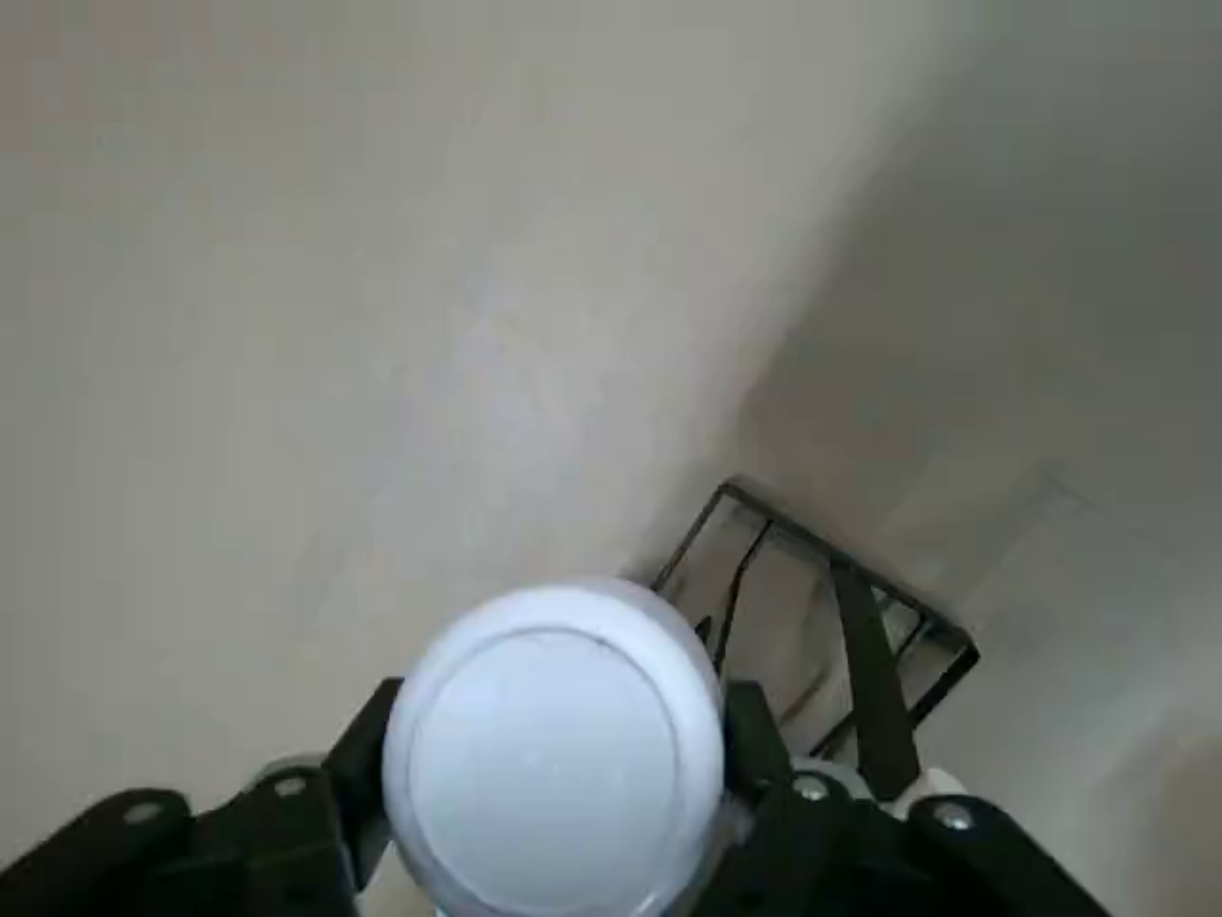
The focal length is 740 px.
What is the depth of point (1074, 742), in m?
0.33
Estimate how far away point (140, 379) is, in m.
0.37
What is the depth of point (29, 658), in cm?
42.7
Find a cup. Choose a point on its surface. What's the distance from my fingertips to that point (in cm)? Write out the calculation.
Where the fingertips would meet: at (575, 709), depth ≈ 15.6 cm
Cup: at (554, 744), depth ≈ 12.1 cm
Ahead = object depth - fingertip depth = 12.1 - 15.6 = -3.5 cm
Right of the fingertips ≈ -0.2 cm
Down from the fingertips ≈ -0.5 cm
Total distance = sqrt(ahead^2 + right^2 + down^2) = sqrt((-3.5)^2 + (-0.2)^2 + (-0.5)^2) = 3.5 cm
